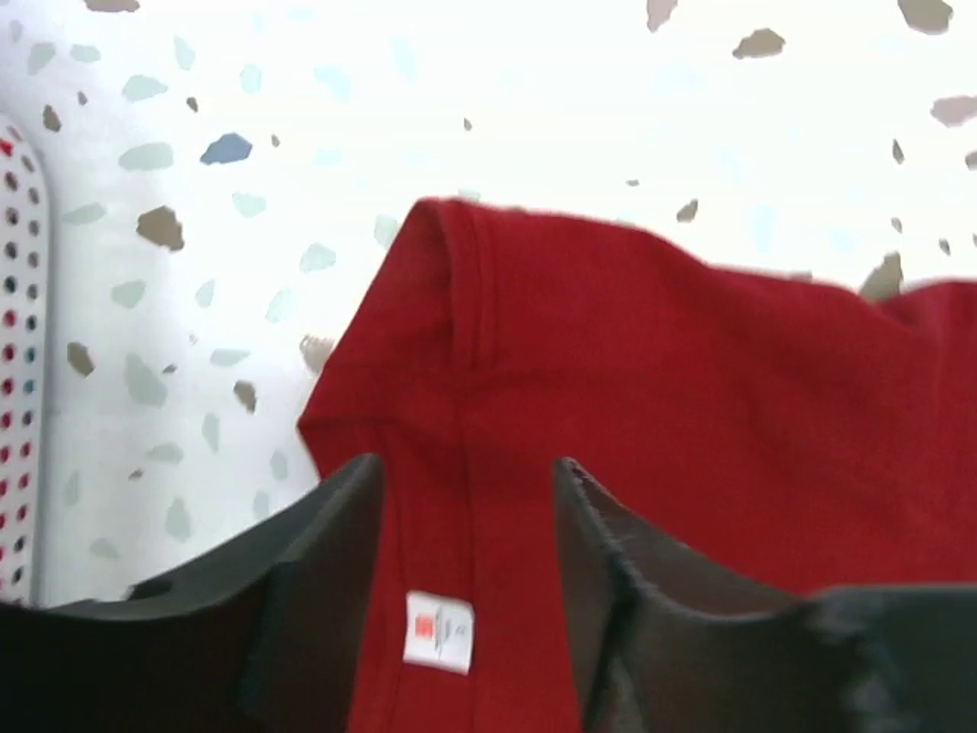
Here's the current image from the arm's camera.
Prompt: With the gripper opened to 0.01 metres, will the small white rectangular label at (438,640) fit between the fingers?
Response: nope

